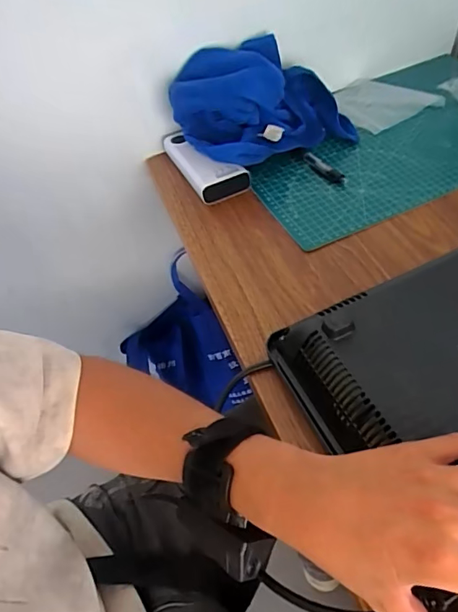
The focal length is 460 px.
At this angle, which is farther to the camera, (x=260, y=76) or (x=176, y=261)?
(x=176, y=261)

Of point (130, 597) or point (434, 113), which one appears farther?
point (434, 113)

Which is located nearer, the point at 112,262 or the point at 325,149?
the point at 325,149

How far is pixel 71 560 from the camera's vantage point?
373 mm

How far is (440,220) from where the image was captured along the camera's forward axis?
49.8cm

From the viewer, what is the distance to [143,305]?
937 millimetres

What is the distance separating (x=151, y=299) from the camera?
92.6 centimetres

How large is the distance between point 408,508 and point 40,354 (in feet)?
0.89

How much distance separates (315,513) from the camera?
242mm

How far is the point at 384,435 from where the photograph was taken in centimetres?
29.8

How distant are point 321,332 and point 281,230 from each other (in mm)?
213

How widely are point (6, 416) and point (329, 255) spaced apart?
340 mm

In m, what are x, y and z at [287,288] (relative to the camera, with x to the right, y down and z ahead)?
(0.062, -0.018, 0.465)

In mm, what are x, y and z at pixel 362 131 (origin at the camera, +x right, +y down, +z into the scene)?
(189, -244, 633)

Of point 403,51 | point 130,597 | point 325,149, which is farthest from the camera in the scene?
point 403,51

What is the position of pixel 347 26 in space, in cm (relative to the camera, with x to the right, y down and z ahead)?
(19.1, -44.1, 72.8)

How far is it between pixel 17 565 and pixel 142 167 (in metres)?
0.53

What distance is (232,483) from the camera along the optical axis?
27.2cm

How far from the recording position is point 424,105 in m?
0.66

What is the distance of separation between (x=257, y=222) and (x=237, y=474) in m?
0.35

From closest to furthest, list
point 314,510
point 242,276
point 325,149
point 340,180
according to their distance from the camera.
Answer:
point 314,510, point 242,276, point 340,180, point 325,149

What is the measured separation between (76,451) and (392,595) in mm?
237

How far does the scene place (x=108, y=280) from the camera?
3.061 feet
